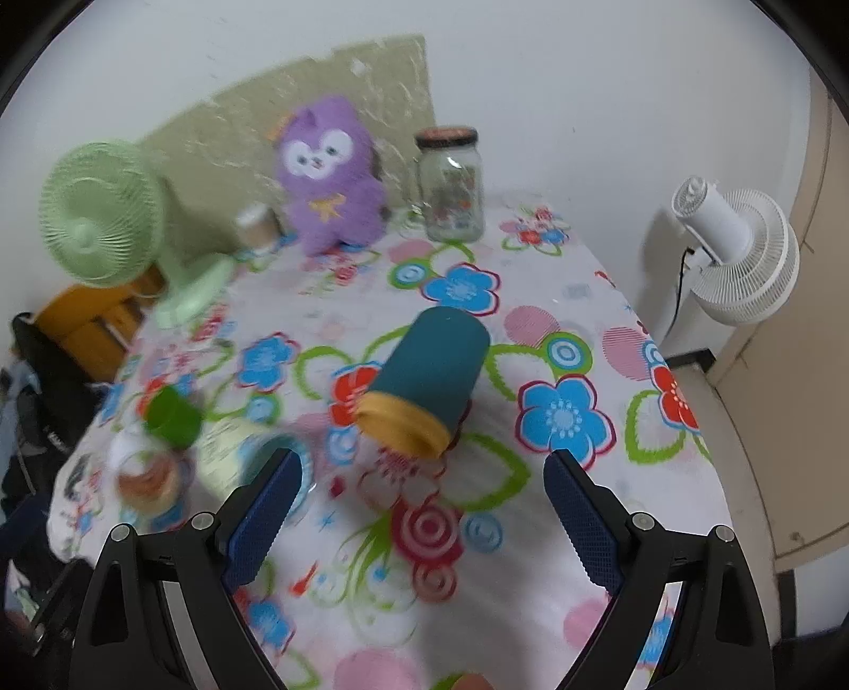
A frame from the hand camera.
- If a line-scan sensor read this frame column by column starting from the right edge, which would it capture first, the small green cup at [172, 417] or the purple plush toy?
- the purple plush toy
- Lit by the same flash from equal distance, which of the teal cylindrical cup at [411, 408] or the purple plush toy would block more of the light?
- the purple plush toy
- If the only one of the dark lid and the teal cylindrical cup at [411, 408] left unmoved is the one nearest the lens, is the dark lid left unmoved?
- no
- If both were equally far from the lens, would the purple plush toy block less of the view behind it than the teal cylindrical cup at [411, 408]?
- no
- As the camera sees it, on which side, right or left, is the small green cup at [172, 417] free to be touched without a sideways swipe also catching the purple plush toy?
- left
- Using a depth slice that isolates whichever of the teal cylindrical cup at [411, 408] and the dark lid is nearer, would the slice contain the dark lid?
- no
